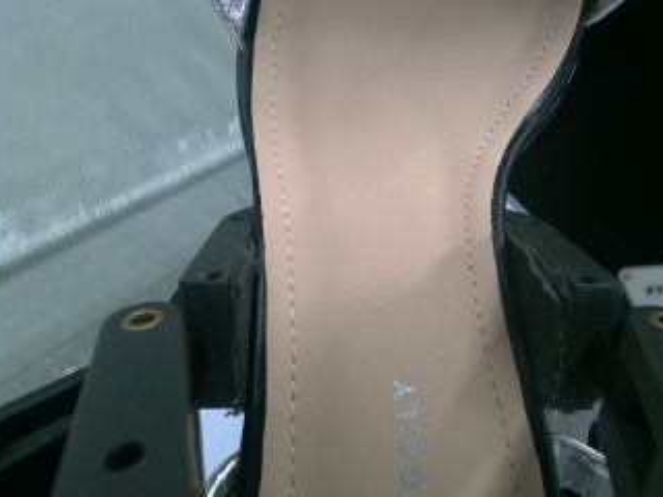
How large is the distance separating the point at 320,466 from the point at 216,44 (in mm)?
516

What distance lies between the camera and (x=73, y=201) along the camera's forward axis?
358 millimetres

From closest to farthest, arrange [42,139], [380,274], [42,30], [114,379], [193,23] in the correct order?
[114,379] → [380,274] → [42,139] → [42,30] → [193,23]

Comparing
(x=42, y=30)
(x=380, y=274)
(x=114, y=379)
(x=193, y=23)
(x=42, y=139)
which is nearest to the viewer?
(x=114, y=379)

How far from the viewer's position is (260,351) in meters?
0.082

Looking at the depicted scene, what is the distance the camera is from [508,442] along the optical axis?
0.073m

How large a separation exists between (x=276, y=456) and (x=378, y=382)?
0.021m

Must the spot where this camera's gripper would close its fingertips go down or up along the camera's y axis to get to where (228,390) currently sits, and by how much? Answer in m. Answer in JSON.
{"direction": "down", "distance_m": 0.029}

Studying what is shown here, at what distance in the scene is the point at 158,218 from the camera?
38.0cm

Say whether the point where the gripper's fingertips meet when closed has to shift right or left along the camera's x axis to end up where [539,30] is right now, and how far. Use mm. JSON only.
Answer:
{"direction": "right", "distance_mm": 35}

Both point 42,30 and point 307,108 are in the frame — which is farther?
point 42,30

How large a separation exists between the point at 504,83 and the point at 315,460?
82 millimetres

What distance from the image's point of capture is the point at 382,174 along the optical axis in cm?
8.8

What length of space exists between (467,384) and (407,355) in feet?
0.038

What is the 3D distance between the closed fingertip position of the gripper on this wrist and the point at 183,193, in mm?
327

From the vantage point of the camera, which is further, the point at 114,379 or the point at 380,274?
the point at 380,274

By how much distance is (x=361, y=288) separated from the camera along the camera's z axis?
85 millimetres

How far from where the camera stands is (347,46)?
0.092 metres

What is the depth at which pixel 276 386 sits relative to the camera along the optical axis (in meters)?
0.081

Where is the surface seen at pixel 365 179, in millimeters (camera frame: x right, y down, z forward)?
(7, -14, 88)

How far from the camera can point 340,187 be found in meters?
0.088

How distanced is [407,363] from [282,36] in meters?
0.070

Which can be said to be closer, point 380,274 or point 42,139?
point 380,274

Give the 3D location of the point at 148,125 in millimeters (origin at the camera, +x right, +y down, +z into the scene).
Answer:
(-167, -113, 418)

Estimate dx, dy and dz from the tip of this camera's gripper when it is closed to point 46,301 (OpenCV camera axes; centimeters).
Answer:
(-20.6, 4.1, 21.1)

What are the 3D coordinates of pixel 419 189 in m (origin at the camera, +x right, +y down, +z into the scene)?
(0.017, -0.012, 0.087)

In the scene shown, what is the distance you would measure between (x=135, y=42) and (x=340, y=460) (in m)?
0.494
